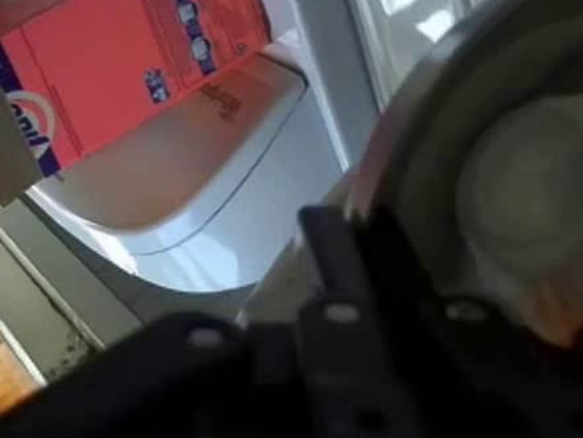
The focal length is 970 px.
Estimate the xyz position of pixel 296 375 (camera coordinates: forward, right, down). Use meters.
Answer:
(0.122, 0.000, 0.019)

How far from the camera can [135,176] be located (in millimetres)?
709

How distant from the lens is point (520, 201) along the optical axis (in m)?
0.203

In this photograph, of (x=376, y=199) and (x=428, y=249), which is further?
(x=428, y=249)

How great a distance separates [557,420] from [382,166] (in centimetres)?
7.0

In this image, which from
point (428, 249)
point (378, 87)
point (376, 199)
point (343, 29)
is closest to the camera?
point (376, 199)

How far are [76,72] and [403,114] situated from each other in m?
0.452

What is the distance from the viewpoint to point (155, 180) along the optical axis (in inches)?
27.27

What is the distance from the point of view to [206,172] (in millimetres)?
664

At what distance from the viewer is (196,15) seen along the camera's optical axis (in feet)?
2.037

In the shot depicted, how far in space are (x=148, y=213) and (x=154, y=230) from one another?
0.048 ft

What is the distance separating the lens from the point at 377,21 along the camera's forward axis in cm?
53.7

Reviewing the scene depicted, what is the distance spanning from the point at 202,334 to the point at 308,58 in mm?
527

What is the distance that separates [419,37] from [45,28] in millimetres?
220

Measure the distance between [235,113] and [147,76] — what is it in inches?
3.11

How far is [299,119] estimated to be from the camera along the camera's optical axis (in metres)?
0.662

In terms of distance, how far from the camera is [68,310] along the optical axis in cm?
107.0

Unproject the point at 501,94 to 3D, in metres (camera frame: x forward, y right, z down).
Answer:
(0.191, 0.040, -0.024)

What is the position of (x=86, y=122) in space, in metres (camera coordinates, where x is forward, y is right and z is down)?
(0.604, -0.130, -0.061)

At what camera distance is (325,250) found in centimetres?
15.0

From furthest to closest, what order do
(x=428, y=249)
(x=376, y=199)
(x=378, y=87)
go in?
(x=378, y=87) → (x=428, y=249) → (x=376, y=199)

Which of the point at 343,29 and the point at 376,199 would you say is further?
the point at 343,29
